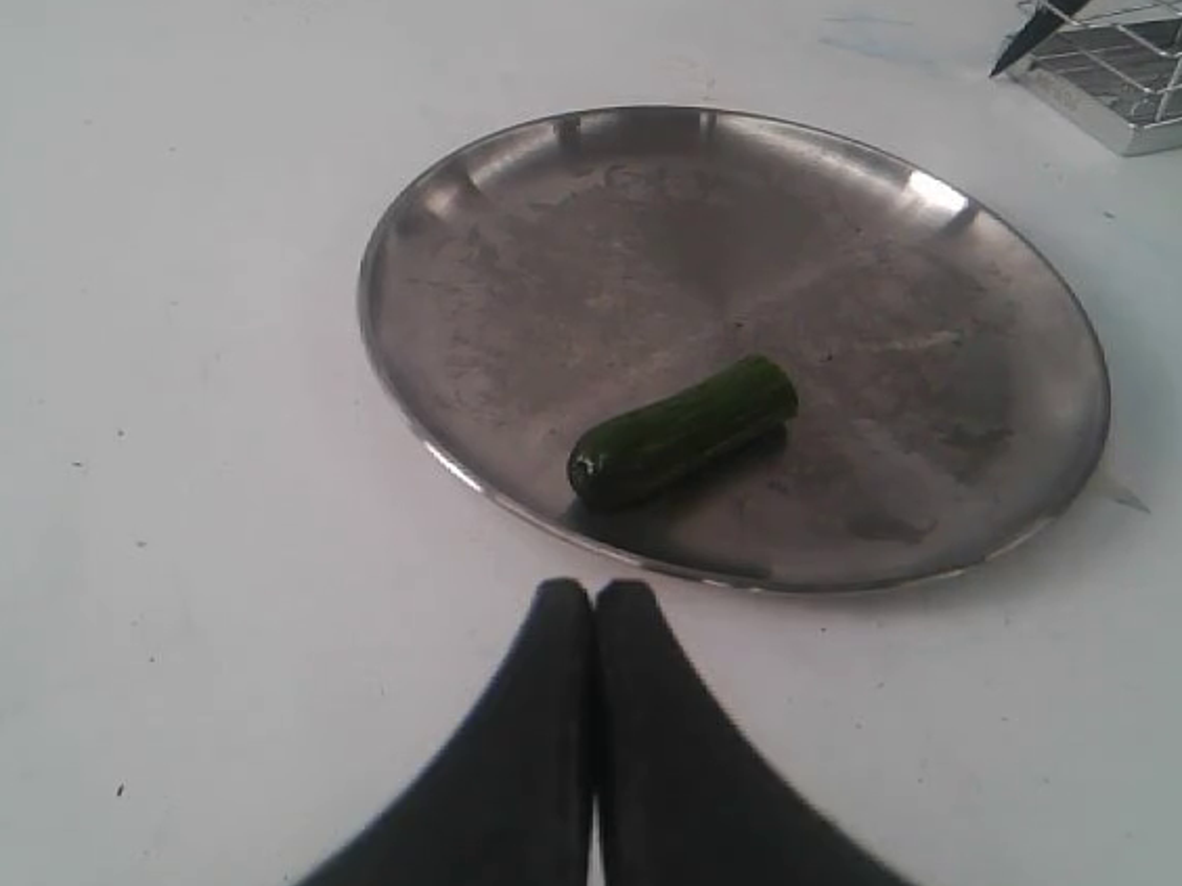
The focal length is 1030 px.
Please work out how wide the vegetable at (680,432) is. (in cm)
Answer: Around 2.7cm.
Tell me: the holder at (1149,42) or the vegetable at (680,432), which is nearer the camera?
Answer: The vegetable.
